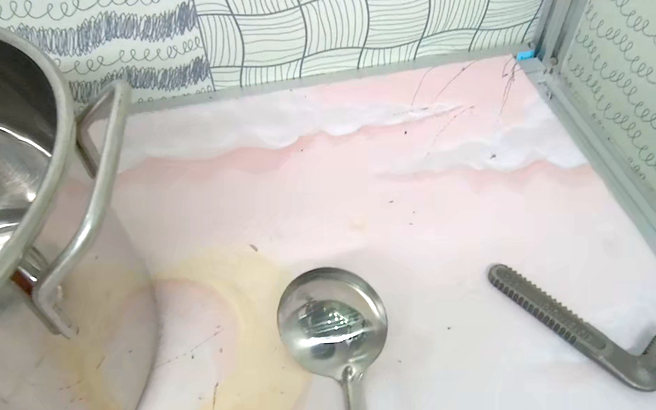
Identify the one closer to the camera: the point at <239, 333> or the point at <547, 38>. the point at <239, 333>
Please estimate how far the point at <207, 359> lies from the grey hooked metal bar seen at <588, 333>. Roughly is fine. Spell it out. two hundred sixty-two millimetres
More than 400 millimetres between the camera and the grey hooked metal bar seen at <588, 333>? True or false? false
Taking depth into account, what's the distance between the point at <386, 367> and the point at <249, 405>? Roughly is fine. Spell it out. ninety-five millimetres
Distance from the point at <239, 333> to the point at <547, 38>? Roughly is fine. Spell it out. four hundred seventy-eight millimetres
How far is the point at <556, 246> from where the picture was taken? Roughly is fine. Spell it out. three hundred seventy-six millimetres
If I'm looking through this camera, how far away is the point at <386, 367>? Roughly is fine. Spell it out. three hundred fourteen millimetres
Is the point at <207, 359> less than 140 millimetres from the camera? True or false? false
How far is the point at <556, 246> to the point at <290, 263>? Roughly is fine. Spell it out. two hundred twelve millimetres
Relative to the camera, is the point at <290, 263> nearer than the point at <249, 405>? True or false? false
